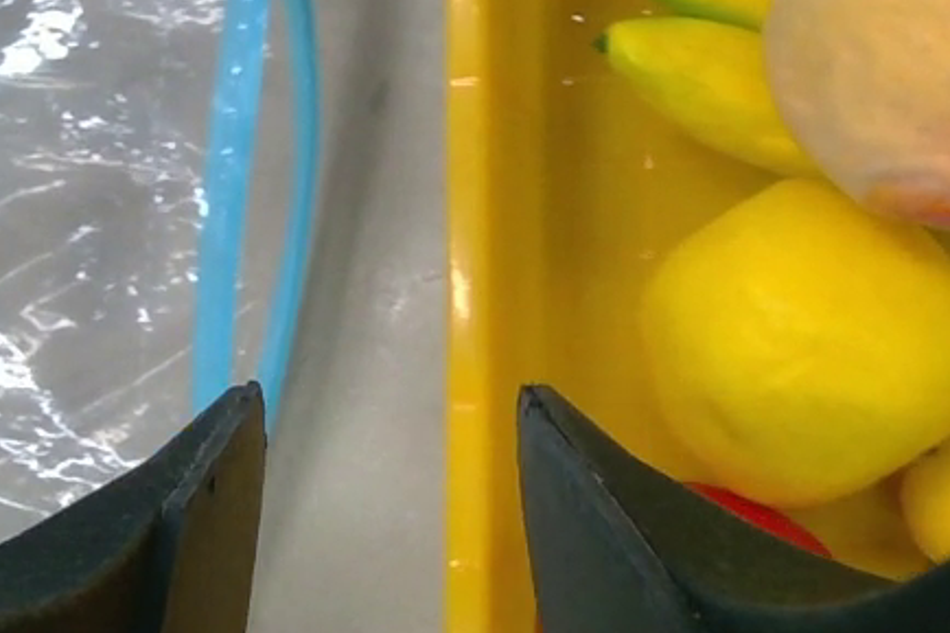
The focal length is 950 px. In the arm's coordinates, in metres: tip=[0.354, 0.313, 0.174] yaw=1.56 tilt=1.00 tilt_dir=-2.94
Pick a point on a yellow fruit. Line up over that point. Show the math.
Yellow fruit: pixel (819, 347)
Where the gripper would land: (555, 410)
Offset right in the picture ≈ 0.070 m
Offset up in the picture ≈ 0.014 m
Picture right, in the arm's axes = (cos(yaw), sin(yaw)) = (cos(1.56), sin(1.56)) = (0.011, 1.000)
Picture up, in the arm's axes = (-sin(yaw), cos(yaw)) = (-1.000, 0.011)
Move = offset right × picture right + offset up × picture up = 0.070 × (0.011, 1.000) + 0.014 × (-1.000, 0.011) = (-0.013, 0.070) m
Target = tip + move = (0.354, 0.313) + (-0.013, 0.070) = (0.341, 0.383) m
Length of the move = √((-0.013)² + 0.070²) = 0.071 m
Lined up already (within 0.02 m)? 0.071 ≥ 0.02, so no
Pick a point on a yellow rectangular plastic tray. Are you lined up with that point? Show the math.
Yellow rectangular plastic tray: pixel (587, 185)
Where the gripper would land: (555, 410)
Offset right in the picture ≈ 0.013 m
Offset up in the picture ≈ 0.068 m
Picture right, in the arm's axes = (cos(yaw), sin(yaw)) = (cos(1.56), sin(1.56)) = (0.011, 1.000)
Picture up, in the arm's axes = (-sin(yaw), cos(yaw)) = (-1.000, 0.011)
Move = offset right × picture right + offset up × picture up = 0.013 × (0.011, 1.000) + 0.068 × (-1.000, 0.011) = (-0.068, 0.014) m
Target = tip + move = (0.354, 0.313) + (-0.068, 0.014) = (0.286, 0.327) m
Length of the move = √((-0.068)² + 0.014²) = 0.069 m
Lined up (within 0.02 m)? 0.069 ≥ 0.02, so no
